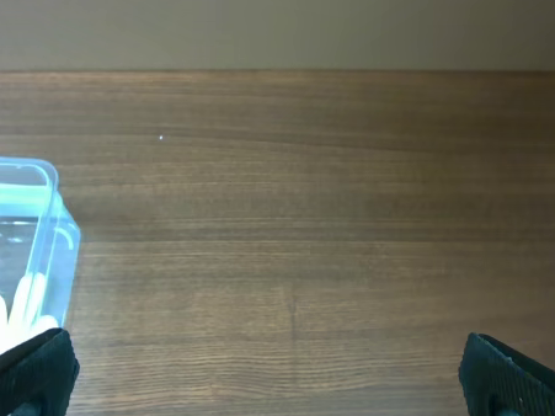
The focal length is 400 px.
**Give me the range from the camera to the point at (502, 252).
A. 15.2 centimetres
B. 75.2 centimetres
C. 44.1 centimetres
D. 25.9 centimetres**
C

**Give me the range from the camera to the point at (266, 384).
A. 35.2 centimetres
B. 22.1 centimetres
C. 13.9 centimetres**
A

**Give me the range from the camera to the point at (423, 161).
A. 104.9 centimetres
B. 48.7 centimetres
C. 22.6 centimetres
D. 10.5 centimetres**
B

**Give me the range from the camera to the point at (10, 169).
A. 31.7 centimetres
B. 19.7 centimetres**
A

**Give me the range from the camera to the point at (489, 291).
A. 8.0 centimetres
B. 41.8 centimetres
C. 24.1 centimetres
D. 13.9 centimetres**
B

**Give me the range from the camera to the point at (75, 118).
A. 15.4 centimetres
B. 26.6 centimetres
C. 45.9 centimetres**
C

